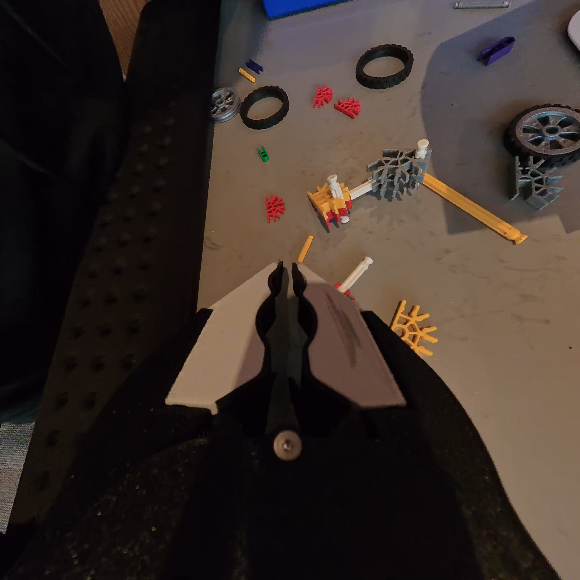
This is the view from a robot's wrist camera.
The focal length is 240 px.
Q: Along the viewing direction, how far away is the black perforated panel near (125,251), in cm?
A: approx. 17.8 centimetres
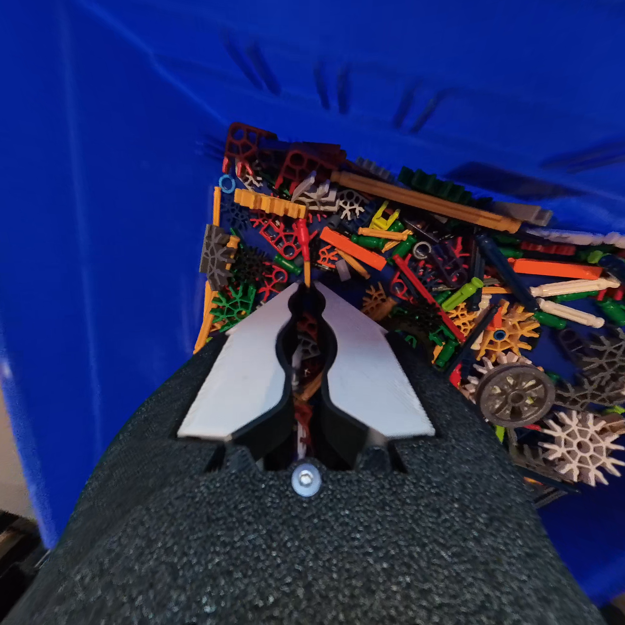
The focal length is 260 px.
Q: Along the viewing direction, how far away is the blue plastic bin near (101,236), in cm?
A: approx. 9.4 centimetres
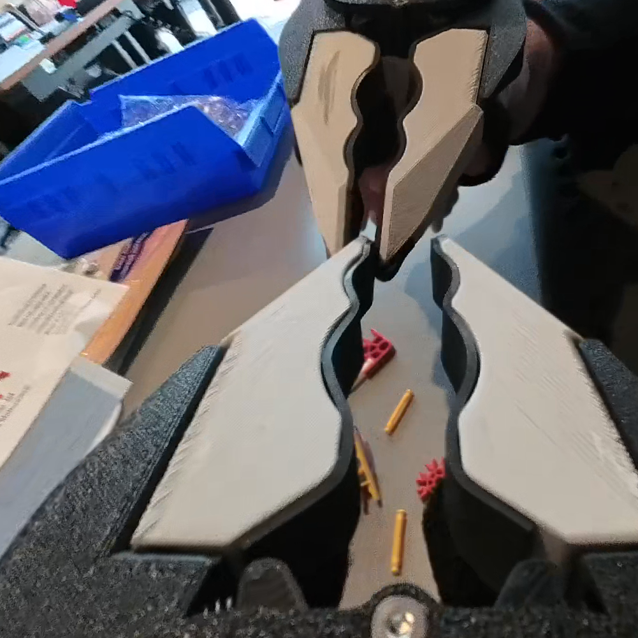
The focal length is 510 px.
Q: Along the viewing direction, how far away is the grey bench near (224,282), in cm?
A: approx. 44.2 centimetres
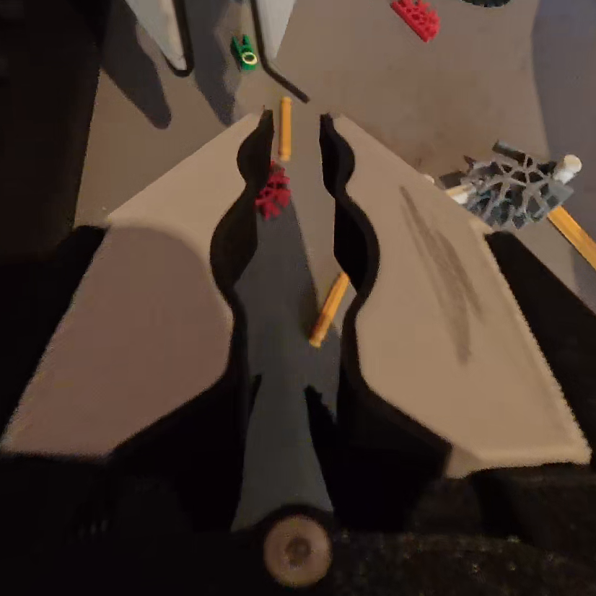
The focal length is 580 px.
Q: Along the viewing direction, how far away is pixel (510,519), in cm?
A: approx. 6.6 centimetres
